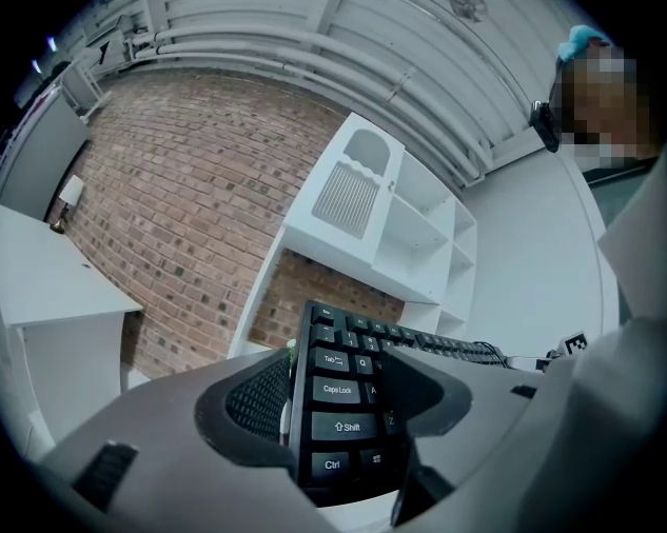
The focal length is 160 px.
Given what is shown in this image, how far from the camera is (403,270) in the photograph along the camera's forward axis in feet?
2.383

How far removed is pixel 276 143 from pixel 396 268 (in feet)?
3.061

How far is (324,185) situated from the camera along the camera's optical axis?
42.2 cm

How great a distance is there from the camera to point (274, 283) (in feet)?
1.783

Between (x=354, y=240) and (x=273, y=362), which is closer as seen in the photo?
(x=273, y=362)

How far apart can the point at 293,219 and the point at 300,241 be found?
0.261 feet

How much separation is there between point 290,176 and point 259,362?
2.676ft

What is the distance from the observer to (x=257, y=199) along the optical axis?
628mm

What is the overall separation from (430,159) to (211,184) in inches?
63.17

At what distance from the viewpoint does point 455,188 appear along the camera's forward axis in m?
1.169

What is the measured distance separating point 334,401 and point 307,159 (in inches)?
37.40

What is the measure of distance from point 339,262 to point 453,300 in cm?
67.1

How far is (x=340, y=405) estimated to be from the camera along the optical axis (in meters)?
0.065

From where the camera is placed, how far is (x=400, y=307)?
65.7cm

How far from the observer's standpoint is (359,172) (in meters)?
0.441

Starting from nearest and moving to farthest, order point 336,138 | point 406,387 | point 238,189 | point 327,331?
point 406,387
point 327,331
point 336,138
point 238,189

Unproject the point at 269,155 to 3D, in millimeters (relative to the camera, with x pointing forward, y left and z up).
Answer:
(704, 337, 583)

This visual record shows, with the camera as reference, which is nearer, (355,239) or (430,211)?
(355,239)

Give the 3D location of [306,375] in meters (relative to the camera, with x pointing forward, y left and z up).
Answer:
(0.078, 0.015, -0.061)

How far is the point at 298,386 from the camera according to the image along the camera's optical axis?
0.072 m

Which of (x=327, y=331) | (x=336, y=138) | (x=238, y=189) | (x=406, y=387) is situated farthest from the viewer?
(x=238, y=189)

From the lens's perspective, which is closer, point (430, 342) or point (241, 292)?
point (430, 342)

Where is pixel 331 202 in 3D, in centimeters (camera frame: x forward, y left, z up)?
(45.4, 0.6, 19.0)
